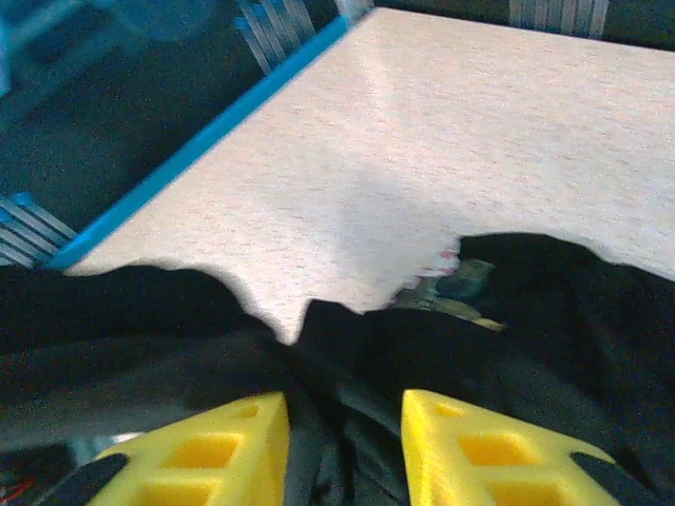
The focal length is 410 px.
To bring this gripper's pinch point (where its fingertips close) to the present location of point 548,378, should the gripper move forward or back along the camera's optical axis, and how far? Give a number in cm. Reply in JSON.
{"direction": "forward", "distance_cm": 15.3}

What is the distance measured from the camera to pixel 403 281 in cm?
40.0

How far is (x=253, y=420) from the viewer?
0.076 metres

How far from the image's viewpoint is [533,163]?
425mm

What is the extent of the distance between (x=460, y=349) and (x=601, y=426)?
0.291 ft

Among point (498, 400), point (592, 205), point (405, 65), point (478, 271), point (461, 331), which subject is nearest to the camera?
point (498, 400)

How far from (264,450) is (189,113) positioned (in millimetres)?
705

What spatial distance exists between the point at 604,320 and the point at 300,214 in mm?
334

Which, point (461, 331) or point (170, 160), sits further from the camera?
point (170, 160)

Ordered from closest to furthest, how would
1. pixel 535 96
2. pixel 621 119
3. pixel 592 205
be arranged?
pixel 592 205 → pixel 621 119 → pixel 535 96

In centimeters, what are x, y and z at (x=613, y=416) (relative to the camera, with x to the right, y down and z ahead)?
(15.7, 9.1, 23.3)

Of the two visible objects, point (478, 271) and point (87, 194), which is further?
point (87, 194)

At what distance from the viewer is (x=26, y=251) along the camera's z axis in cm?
62.1

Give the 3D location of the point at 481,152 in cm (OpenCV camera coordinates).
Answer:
(15.8, -11.7, 45.8)

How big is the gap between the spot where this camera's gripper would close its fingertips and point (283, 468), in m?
0.018

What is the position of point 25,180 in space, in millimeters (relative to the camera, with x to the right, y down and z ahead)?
(-442, -108, 577)

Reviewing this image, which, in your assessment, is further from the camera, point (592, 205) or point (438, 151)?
point (438, 151)

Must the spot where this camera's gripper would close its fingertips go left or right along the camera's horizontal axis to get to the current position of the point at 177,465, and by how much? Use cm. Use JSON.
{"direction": "left", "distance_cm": 2.8}

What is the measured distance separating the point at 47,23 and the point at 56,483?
53.4 centimetres

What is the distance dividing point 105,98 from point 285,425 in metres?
0.655

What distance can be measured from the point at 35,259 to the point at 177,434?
0.718 m

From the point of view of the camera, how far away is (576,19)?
1.636 feet

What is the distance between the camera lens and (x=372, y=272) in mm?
418

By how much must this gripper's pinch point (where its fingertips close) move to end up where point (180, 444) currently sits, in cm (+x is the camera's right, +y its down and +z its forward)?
(-2.9, -0.3, -2.3)

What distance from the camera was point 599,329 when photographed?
0.259 meters

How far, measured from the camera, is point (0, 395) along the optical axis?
0.089 m

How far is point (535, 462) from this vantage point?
6.2 cm
